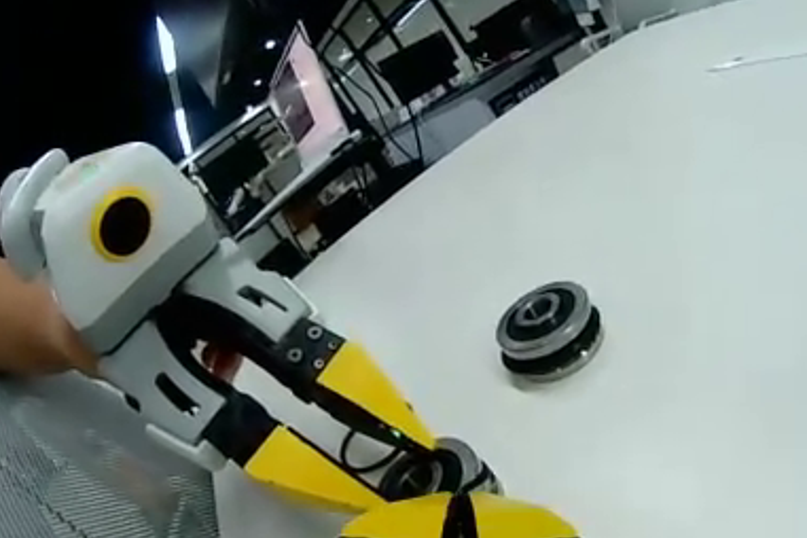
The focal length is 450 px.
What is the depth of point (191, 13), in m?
0.65
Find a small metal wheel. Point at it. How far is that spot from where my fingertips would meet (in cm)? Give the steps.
Where the fingertips would meet: at (459, 489), depth ≈ 12.5 cm
Small metal wheel: at (549, 333), depth ≈ 16.9 cm
Forward = object depth - fingertip depth = 16.9 - 12.5 = 4.4 cm
Right of the fingertips ≈ 3.6 cm
Down from the fingertips ≈ -4.3 cm
Total distance = √(forward² + right² + down²) = √(4.4² + 3.6² + (-4.3)²) = 7.1 cm
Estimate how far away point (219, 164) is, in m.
3.07
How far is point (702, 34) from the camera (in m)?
0.54
